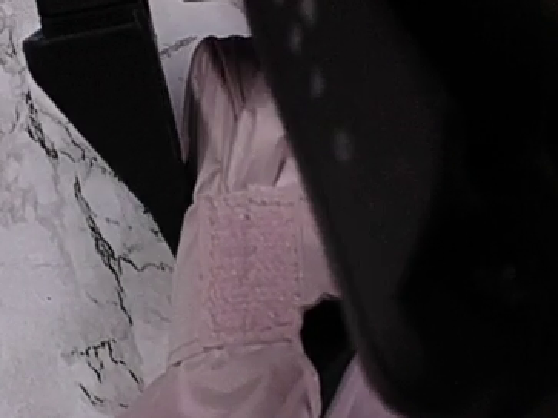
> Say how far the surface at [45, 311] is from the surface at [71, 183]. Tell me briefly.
~4.0 centimetres
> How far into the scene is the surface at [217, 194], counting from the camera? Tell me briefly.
Around 9.9 centimetres.
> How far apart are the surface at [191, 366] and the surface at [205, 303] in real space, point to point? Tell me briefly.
About 1.1 centimetres apart.
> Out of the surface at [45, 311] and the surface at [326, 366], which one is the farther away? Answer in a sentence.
The surface at [45, 311], it's more distant.
